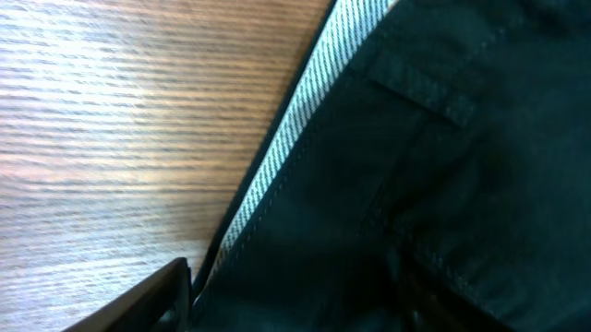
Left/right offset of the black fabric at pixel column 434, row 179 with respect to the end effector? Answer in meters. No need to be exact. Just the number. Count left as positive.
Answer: -0.06
